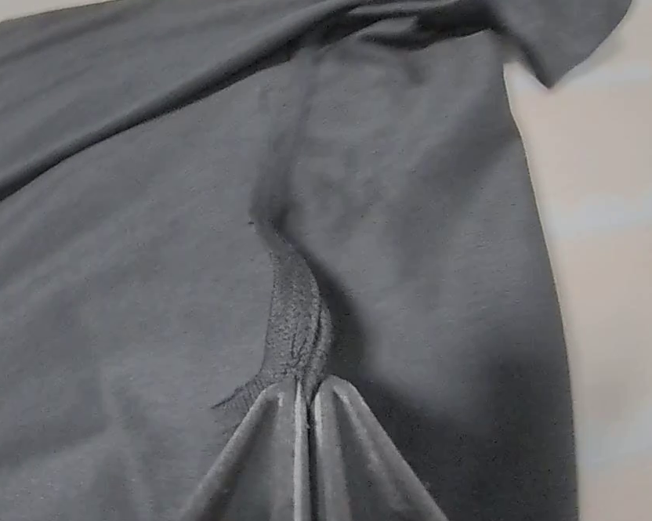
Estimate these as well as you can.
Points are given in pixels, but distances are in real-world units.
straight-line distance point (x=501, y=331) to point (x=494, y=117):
9.1 cm
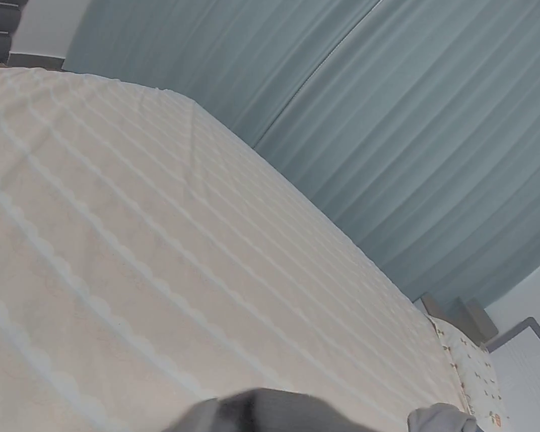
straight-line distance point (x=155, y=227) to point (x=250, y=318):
18.5 cm
